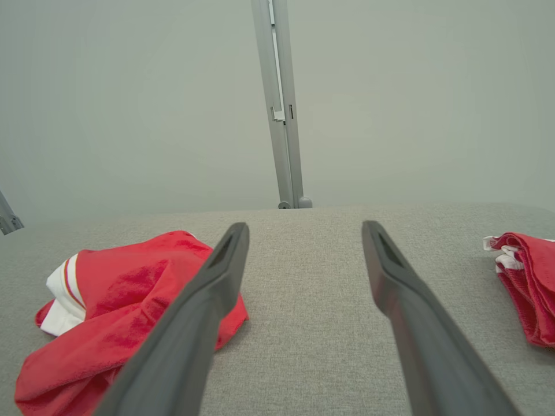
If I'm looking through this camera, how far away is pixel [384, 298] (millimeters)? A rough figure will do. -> 83
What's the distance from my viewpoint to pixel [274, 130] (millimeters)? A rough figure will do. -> 741
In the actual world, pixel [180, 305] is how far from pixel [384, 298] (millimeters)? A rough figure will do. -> 58
